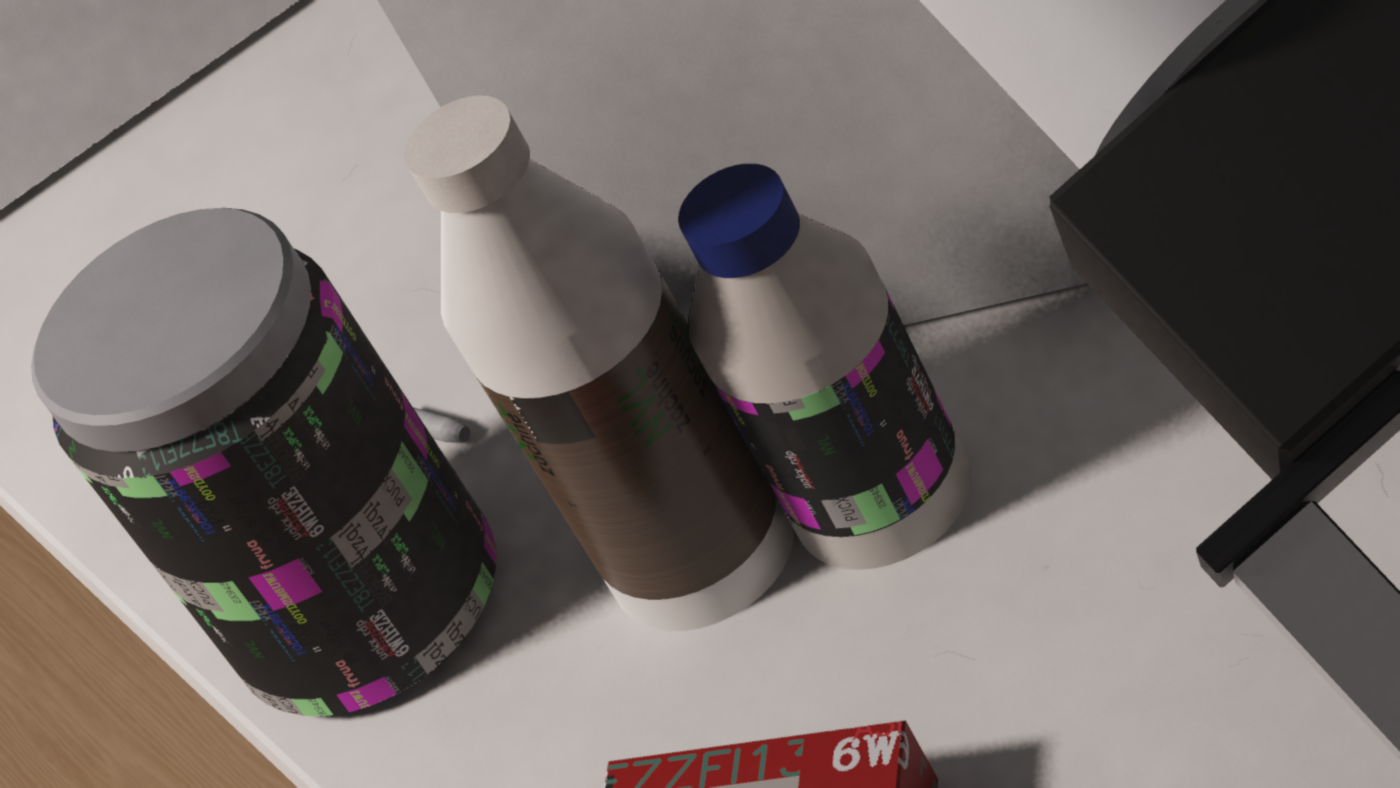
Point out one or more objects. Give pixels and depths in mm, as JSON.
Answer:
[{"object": "bottle", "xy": [819, 374], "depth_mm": 859}]

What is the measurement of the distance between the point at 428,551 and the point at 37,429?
0.233 m

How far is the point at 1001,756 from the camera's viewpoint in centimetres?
85.1

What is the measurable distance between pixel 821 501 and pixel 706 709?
0.221 feet

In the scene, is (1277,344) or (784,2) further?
(784,2)

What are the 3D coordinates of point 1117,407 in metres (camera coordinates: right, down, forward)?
(0.120, 0.004, 0.919)

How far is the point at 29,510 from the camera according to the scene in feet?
3.527

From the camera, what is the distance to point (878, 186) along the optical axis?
0.931 m

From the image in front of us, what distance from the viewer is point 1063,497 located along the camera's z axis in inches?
35.59

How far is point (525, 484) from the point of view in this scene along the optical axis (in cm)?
99.2

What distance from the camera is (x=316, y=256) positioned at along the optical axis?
1110 mm

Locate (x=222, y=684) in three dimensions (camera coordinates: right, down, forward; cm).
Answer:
(-14.7, 8.9, 98.3)

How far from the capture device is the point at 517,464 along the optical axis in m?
0.999

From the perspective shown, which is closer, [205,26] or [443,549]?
[443,549]

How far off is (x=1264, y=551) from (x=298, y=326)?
0.393m

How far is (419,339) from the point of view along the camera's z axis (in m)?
1.058

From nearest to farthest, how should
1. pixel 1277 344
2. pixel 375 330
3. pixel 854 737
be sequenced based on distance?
pixel 1277 344 < pixel 854 737 < pixel 375 330

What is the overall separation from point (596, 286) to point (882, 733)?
139 mm
